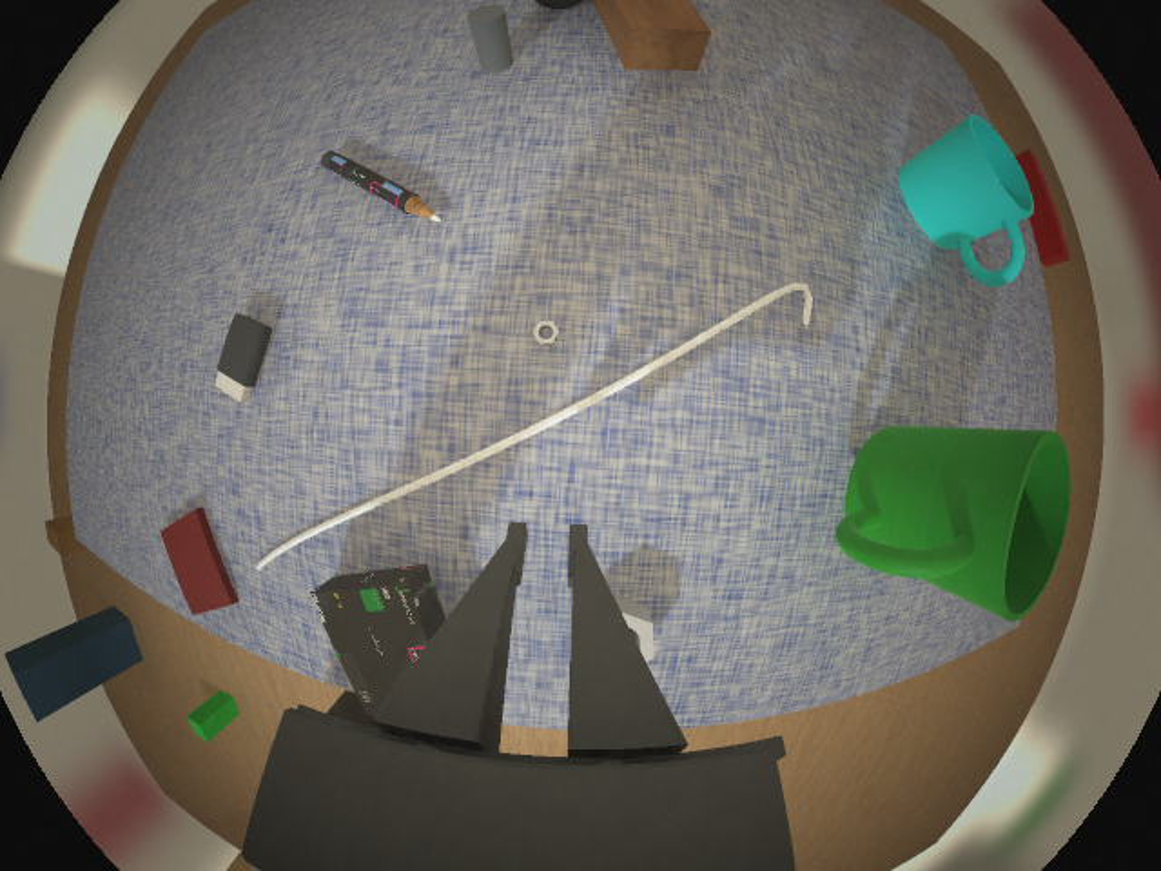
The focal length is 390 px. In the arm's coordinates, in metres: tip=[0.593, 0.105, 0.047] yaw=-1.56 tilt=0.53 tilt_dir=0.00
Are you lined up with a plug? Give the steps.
Plug: pixel (242, 356)
Going straight down, the gripper lands at: (553, 508)
Gap right in the image: about -0.173 m
Gap up in the image: about 0.070 m
Image right, in the arm's axes = (cos(yaw), sin(yaw)) = (cos(-1.56), sin(-1.56)) = (0.011, -1.000)
Image up, in the arm's axes = (-sin(yaw), cos(yaw)) = (1.000, 0.011)
Move = gap right * image right + gap up * image up = -0.173 * (0.011, -1.000) + 0.070 * (1.000, 0.011) = (0.068, 0.174) m
Goal = tip + move = (0.593, 0.105) + (0.068, 0.174) = (0.661, 0.279) m
Distance to move = sqrt(0.068^2 + 0.174^2) = 0.187 m
Lined up (within 0.02 m)? 0.187 >= 0.02, so no
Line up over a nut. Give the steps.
Nut: pixel (546, 325)
Going straight down, the gripper lands at: (553, 508)
Gap right in the image: about -0.005 m
Gap up in the image: about 0.078 m
Image right, in the arm's axes = (cos(yaw), sin(yaw)) = (cos(-1.56), sin(-1.56)) = (0.011, -1.000)
Image up, in the arm's axes = (-sin(yaw), cos(yaw)) = (1.000, 0.011)
Move = gap right * image right + gap up * image up = -0.005 * (0.011, -1.000) + 0.078 * (1.000, 0.011) = (0.078, 0.006) m
Goal = tip + move = (0.593, 0.105) + (0.078, 0.006) = (0.671, 0.111) m
Distance to move = sqrt(0.078^2 + 0.006^2) = 0.078 m
Lined up before the move (within 0.02 m)? 0.078 >= 0.02, so no
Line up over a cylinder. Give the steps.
Cylinder: pixel (490, 39)
Going straight down, the gripper lands at: (553, 508)
Gap right in the image: about -0.044 m
Gap up in the image: about 0.247 m
Image right, in the arm's axes = (cos(yaw), sin(yaw)) = (cos(-1.56), sin(-1.56)) = (0.011, -1.000)
Image up, in the arm's axes = (-sin(yaw), cos(yaw)) = (1.000, 0.011)
Move = gap right * image right + gap up * image up = -0.044 * (0.011, -1.000) + 0.247 * (1.000, 0.011) = (0.247, 0.047) m
Goal = tip + move = (0.593, 0.105) + (0.247, 0.047) = (0.840, 0.152) m
Distance to move = sqrt(0.247^2 + 0.047^2) = 0.251 m
Lined up before the move (within 0.02 m)? 0.251 >= 0.02, so no
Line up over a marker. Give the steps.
Marker: pixel (378, 185)
Going straight down, the gripper lands at: (553, 508)
Gap right in the image: about -0.094 m
Gap up in the image: about 0.155 m
Image right, in the arm's axes = (cos(yaw), sin(yaw)) = (cos(-1.56), sin(-1.56)) = (0.011, -1.000)
Image up, in the arm's axes = (-sin(yaw), cos(yaw)) = (1.000, 0.011)
Move = gap right * image right + gap up * image up = -0.094 * (0.011, -1.000) + 0.155 * (1.000, 0.011) = (0.154, 0.096) m
Goal = tip + move = (0.593, 0.105) + (0.154, 0.096) = (0.747, 0.201) m
Distance to move = sqrt(0.154^2 + 0.096^2) = 0.181 m
Lined up before the move (within 0.02 m)? 0.181 >= 0.02, so no
